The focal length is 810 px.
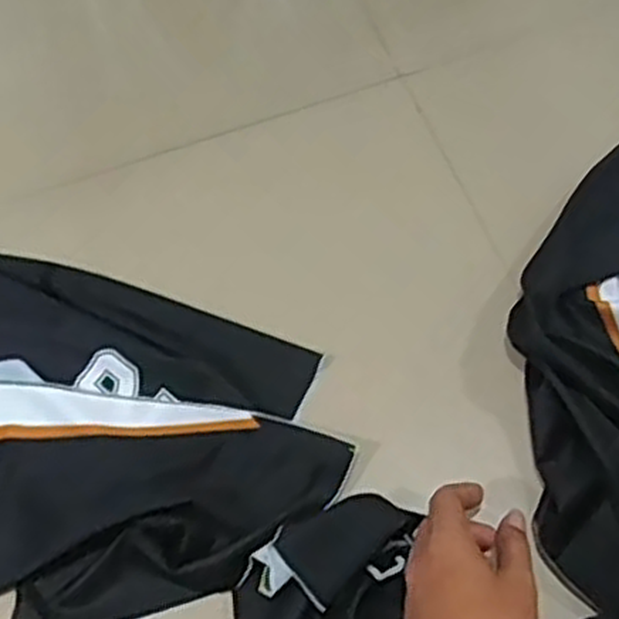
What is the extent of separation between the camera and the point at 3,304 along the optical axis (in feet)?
2.41

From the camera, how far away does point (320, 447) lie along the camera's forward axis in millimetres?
650

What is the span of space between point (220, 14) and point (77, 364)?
1.246 feet

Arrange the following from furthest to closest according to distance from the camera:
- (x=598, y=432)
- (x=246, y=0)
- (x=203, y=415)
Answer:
1. (x=246, y=0)
2. (x=203, y=415)
3. (x=598, y=432)

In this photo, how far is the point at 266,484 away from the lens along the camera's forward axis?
2.123 ft

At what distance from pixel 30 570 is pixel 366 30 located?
54.9 cm

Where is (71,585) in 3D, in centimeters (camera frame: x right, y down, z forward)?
(-15.7, 18.2, 63.9)

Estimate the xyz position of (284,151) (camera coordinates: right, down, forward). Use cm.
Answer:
(-2.3, -15.1, 76.6)

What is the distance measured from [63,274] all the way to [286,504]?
278 mm

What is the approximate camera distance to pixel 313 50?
0.82 metres

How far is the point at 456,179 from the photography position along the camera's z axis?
2.434ft

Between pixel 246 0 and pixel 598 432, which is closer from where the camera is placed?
pixel 598 432

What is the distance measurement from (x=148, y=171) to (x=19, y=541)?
314 mm

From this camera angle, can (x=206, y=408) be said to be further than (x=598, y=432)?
Yes

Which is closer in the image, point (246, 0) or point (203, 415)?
point (203, 415)

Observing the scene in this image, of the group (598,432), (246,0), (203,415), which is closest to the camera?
(598,432)

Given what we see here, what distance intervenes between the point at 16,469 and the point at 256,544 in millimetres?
192

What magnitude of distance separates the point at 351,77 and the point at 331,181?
124mm

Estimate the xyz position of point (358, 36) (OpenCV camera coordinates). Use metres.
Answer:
(0.049, -0.282, 0.808)

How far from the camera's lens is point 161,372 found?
68.9cm

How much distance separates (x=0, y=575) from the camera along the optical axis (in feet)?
2.12

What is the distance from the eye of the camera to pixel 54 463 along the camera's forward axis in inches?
26.35

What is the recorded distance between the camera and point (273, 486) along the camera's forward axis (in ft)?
2.12
